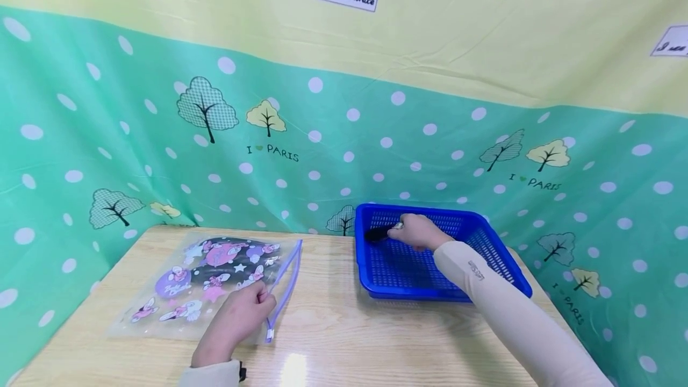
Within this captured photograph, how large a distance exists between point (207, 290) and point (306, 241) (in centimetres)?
24.7

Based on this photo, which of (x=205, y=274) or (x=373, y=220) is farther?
(x=373, y=220)

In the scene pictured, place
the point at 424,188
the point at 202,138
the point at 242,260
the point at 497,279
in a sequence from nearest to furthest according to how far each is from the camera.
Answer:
the point at 497,279 → the point at 202,138 → the point at 242,260 → the point at 424,188

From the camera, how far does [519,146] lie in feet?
1.840

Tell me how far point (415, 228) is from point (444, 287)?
215 mm

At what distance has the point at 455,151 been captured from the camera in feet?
1.756

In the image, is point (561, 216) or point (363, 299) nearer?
point (363, 299)

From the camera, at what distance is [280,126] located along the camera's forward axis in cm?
47.9

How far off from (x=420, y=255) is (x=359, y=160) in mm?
322

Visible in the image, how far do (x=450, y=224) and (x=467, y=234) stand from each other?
51 millimetres

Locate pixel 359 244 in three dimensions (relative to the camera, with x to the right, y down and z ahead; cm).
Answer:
(2.5, 12.2, 53.9)

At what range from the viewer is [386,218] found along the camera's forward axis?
68.9cm

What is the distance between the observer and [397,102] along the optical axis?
470 mm

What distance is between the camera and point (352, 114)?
48.8cm

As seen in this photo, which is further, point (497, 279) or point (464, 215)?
point (464, 215)

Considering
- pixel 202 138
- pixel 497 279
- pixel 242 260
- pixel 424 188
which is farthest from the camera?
pixel 424 188

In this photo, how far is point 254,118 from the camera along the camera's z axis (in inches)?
18.91

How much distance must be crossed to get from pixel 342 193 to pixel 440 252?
27.6cm

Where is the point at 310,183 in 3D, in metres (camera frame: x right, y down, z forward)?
(-0.085, -0.026, 0.560)

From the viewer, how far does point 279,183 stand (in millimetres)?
582

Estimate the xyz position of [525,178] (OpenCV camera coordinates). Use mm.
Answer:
(417, -40, 588)

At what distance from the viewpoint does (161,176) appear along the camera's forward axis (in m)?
0.548

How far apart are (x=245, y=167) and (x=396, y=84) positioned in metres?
0.345
